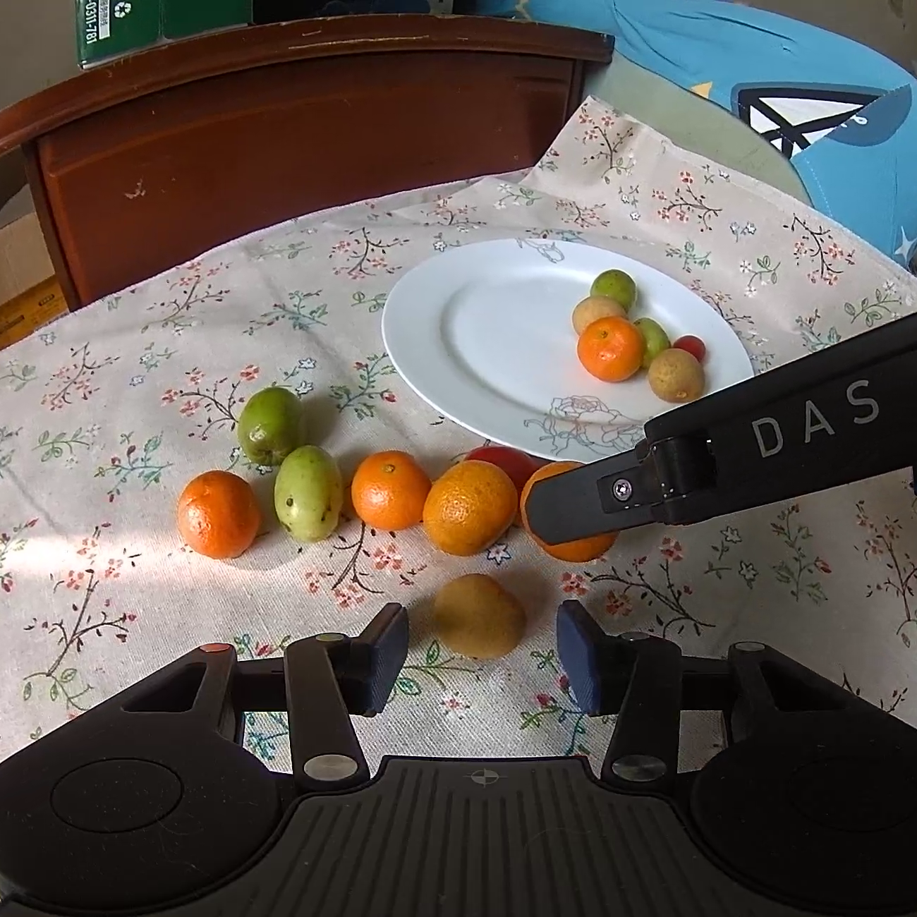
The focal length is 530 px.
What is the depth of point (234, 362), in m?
0.249
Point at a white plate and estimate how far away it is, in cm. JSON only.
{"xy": [485, 331], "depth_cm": 27.5}
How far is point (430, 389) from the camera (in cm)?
22.8
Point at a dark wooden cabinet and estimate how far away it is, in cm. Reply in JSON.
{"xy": [303, 142], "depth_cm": 30.1}
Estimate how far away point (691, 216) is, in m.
0.360
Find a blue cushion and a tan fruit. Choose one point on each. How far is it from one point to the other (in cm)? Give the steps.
Blue cushion: at (803, 106), depth ≈ 24.1 cm
Tan fruit: at (477, 614), depth ≈ 15.6 cm
Gap in the image plane ≈ 37.3 cm
Depth gap = 24.1 − 15.6 = 8.5 cm
Total distance = √(gap in the image plane² + depth gap²) = √(37.3² + 8.5²) = 38.3 cm
